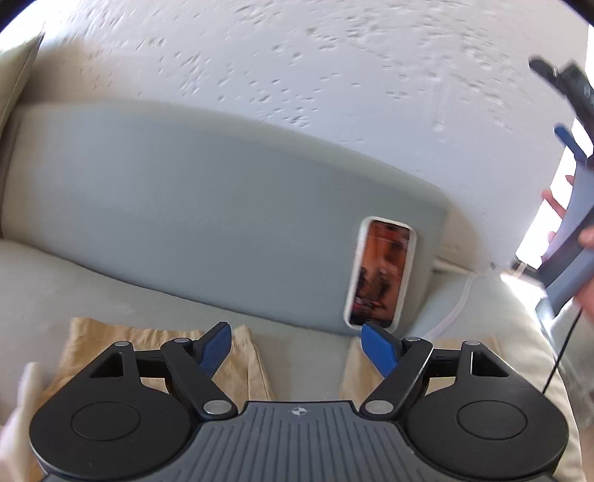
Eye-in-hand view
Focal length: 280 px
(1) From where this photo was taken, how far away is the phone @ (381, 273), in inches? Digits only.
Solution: 15.2
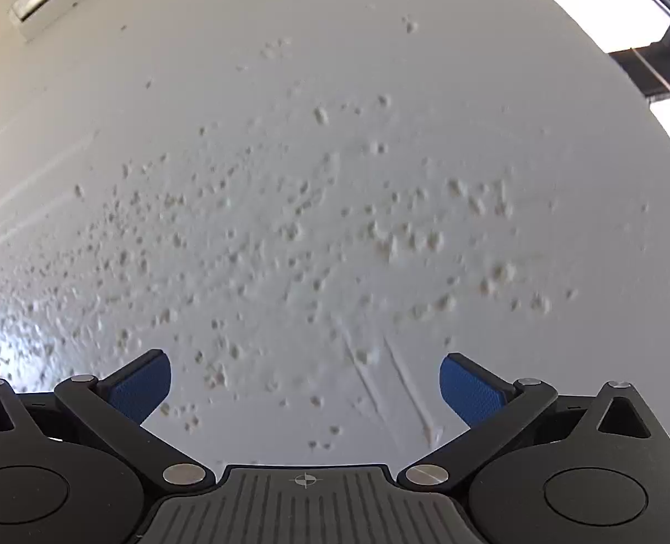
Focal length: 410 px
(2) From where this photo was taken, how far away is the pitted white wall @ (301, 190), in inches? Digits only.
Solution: 18.9
